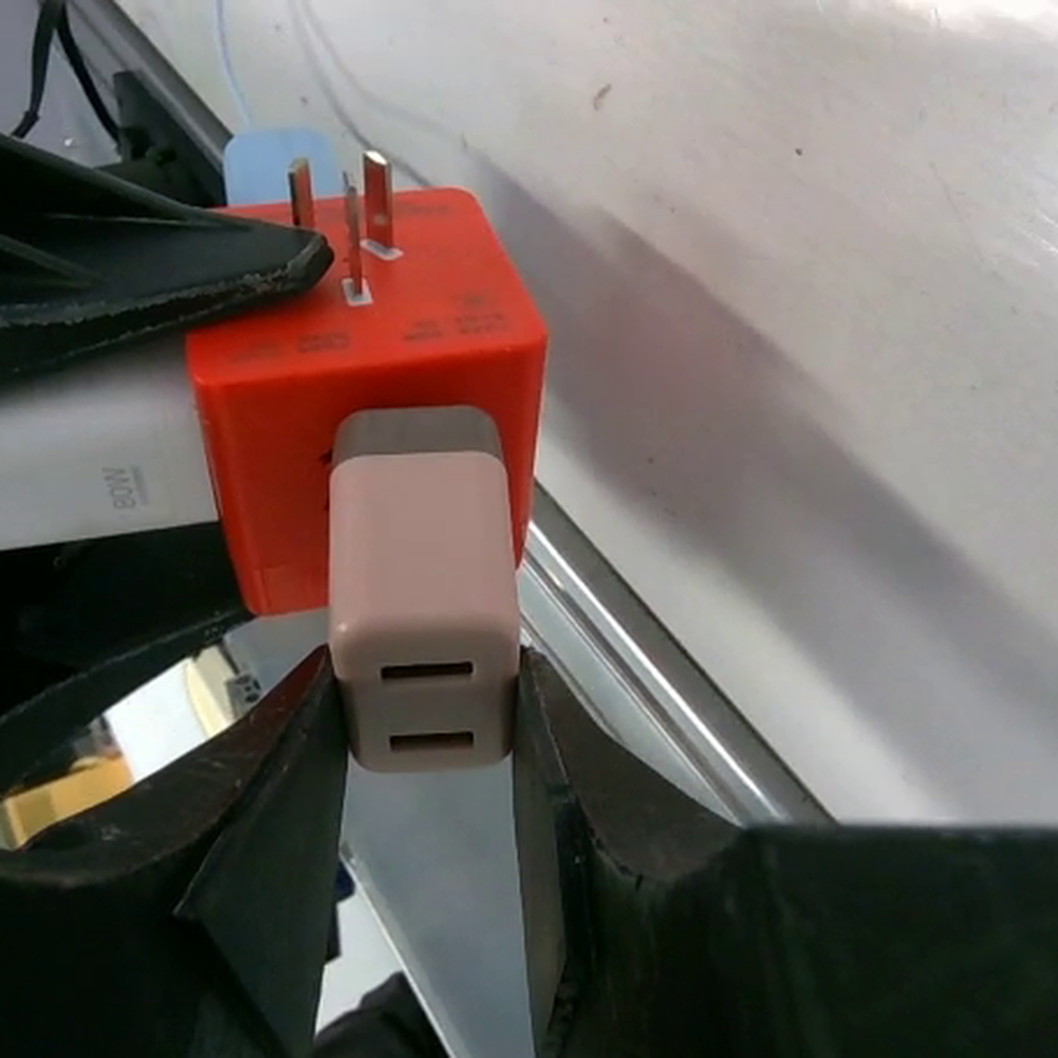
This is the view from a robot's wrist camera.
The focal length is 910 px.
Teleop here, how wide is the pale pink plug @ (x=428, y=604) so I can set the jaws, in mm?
Roughly 25 millimetres
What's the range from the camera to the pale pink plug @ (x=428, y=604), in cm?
Roughly 11.9 centimetres
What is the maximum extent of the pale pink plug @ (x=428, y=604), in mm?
Roughly 55 millimetres
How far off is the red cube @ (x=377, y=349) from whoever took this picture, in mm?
Roughly 146 millimetres
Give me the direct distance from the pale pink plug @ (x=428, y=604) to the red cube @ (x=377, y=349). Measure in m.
Roughly 0.049 metres
